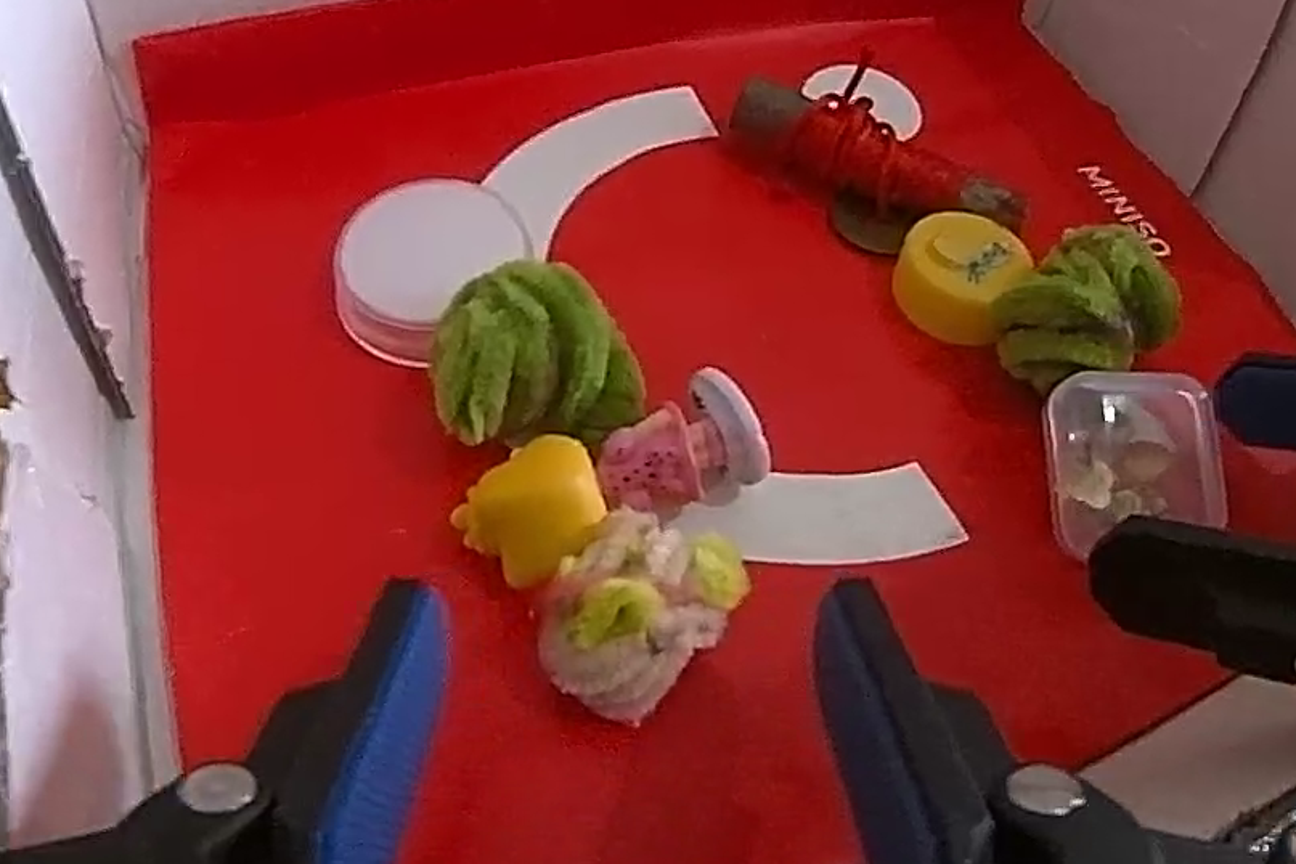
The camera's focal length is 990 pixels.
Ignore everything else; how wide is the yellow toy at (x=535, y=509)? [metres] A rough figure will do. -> 0.02m
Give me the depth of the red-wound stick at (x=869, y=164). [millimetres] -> 215mm
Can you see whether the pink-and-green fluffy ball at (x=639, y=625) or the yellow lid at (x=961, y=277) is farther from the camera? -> the yellow lid
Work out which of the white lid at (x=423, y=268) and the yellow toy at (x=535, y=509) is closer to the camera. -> the yellow toy
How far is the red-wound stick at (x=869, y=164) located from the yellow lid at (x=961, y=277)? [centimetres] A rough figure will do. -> 4cm
